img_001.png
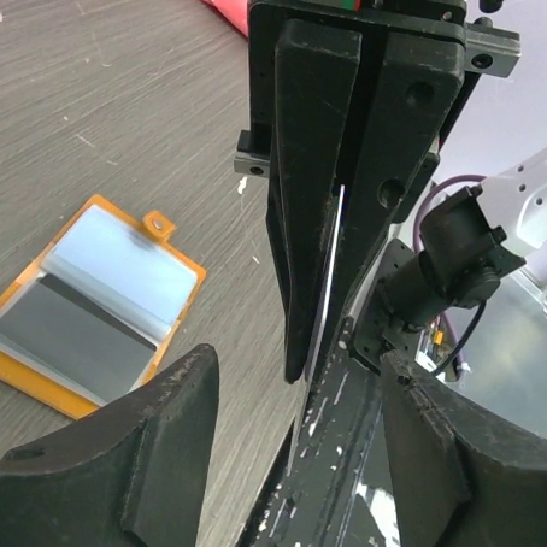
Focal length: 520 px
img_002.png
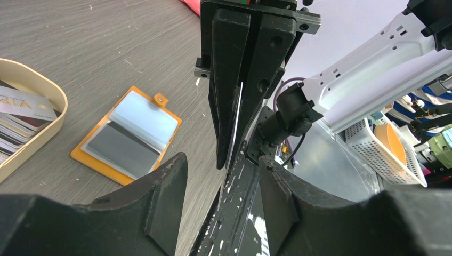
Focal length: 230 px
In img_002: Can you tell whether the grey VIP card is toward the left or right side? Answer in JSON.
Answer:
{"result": "left"}
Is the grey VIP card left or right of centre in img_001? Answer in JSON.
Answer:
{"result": "left"}
